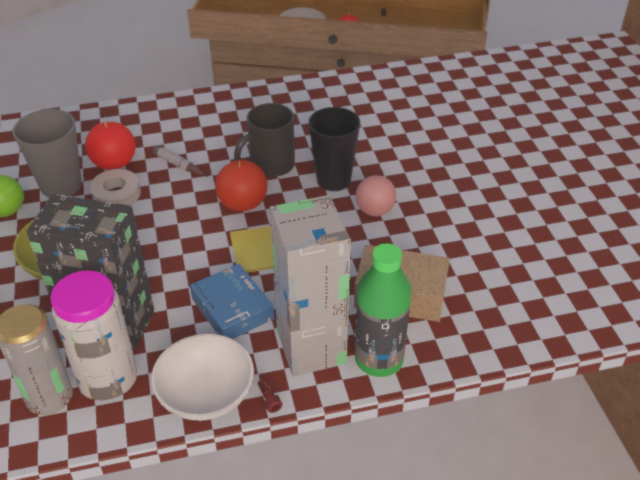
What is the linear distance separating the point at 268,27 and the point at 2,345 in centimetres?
170.8

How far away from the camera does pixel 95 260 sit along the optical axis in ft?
2.887

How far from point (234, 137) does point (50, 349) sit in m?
0.528

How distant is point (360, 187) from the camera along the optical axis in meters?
1.122

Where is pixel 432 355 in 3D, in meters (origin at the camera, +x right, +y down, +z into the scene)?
(0.134, 0.138, 0.971)

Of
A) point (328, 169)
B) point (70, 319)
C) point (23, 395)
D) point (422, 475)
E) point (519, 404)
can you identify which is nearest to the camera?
point (70, 319)

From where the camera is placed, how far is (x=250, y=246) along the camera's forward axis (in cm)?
109.7

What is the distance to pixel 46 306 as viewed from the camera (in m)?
1.028

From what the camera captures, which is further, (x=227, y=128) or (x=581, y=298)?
(x=227, y=128)

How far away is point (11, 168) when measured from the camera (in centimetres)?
122.6

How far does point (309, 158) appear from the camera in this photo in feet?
4.073

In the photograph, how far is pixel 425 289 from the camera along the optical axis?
3.234 feet

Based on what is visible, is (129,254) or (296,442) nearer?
(129,254)

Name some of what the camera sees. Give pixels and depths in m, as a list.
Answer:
- ball [376, 195]: 1.107 m
- bottle [382, 314]: 0.871 m

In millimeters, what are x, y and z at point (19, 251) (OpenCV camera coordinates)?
(-388, 15, 1052)

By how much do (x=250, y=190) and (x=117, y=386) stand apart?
13.13 inches

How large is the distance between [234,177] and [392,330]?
1.137ft

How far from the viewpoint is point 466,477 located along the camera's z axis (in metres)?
1.722
